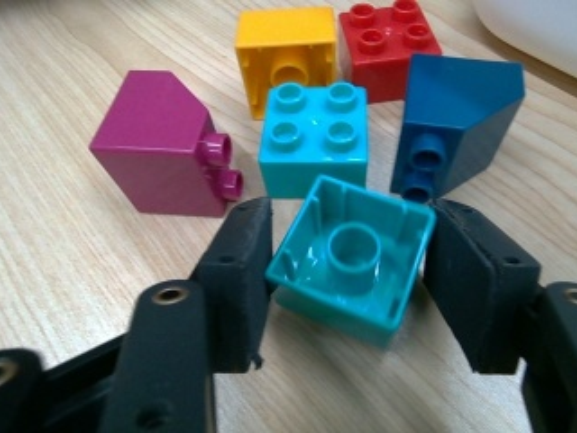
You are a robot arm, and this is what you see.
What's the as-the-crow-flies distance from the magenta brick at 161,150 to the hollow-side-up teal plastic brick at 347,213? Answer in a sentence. The distance separating the magenta brick at 161,150 and the hollow-side-up teal plastic brick at 347,213 is roughly 50mm.
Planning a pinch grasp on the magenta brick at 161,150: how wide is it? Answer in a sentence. Edge to edge, the magenta brick at 161,150 spans 44mm.
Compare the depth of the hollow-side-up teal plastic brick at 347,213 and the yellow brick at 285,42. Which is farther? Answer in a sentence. Of the hollow-side-up teal plastic brick at 347,213 and the yellow brick at 285,42, the one farther from the camera is the yellow brick.
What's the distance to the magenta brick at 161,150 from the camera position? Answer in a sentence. The magenta brick at 161,150 has a depth from the camera of 100mm.
